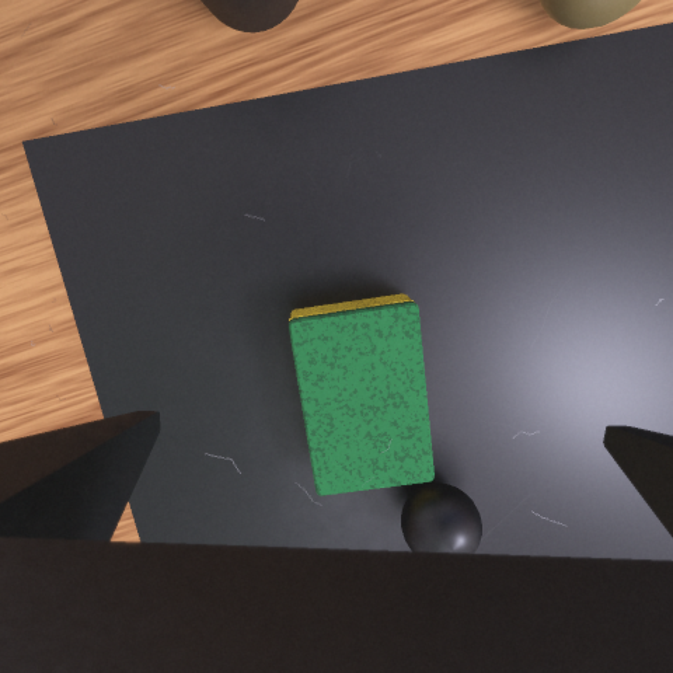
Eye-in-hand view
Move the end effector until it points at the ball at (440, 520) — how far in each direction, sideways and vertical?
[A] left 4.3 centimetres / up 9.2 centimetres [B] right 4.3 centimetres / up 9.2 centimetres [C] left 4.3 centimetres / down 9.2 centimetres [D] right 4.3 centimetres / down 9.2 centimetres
D
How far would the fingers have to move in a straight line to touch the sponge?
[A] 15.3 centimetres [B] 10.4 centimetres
B
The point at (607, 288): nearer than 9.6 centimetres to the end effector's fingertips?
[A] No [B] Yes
A
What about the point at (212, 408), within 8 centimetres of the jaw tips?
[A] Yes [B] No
B
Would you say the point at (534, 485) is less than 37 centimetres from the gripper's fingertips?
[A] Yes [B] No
A
